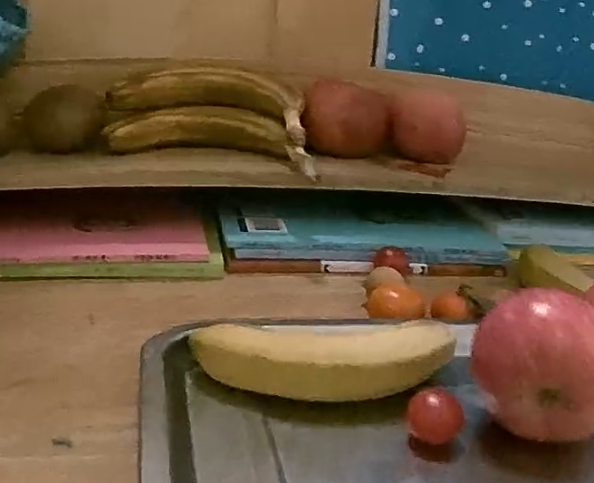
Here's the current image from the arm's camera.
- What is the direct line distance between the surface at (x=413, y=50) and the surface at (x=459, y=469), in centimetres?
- Around 43.1 cm, point to point.
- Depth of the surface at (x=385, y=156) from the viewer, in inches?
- It's roughly 21.1 in from the lens.
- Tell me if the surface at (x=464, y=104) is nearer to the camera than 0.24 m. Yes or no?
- no
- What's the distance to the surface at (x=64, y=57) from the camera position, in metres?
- Around 0.529 m.
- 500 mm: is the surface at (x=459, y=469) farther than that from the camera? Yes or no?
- no
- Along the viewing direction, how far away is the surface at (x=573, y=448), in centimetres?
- It's about 27.6 cm away.
